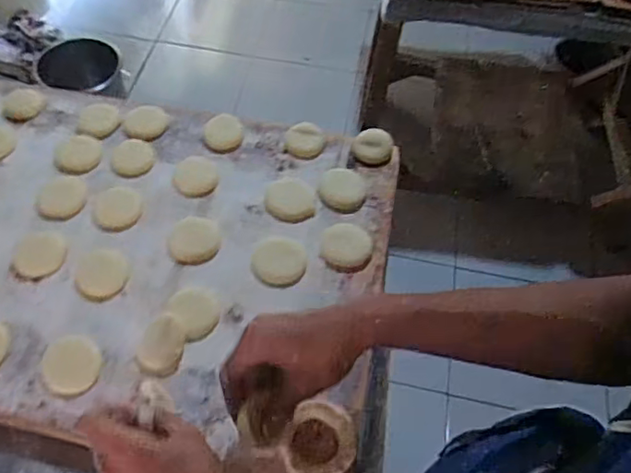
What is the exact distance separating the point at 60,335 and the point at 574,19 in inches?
53.34

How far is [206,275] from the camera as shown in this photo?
0.603 m

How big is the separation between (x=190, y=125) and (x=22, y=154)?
204 mm

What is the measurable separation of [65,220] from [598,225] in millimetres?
1746

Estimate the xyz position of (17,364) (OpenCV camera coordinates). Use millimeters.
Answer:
(-281, 121, 533)

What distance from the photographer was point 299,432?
1.699ft

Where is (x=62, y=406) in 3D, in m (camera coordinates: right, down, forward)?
(-0.231, 0.155, 0.518)

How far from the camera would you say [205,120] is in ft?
2.409

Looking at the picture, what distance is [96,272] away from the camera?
0.593 meters

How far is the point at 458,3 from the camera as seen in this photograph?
1365 mm

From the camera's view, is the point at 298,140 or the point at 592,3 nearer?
the point at 298,140

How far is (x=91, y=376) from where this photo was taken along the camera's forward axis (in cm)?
53.7

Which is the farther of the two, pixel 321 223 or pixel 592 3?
pixel 592 3

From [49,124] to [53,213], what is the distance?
0.137 m

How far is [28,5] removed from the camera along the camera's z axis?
2370 mm

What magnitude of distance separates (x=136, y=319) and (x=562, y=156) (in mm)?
1879

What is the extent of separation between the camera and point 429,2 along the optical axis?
137.9 centimetres

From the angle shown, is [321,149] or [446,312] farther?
[321,149]

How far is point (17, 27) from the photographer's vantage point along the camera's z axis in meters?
2.266

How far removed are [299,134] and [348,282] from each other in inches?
8.11

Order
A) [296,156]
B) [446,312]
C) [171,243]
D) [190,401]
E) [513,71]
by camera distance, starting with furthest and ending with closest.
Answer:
[513,71], [296,156], [171,243], [190,401], [446,312]

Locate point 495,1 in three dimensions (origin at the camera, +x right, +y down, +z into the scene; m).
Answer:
(0.402, -0.529, 1.381)

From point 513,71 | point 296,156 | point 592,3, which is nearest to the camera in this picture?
point 296,156
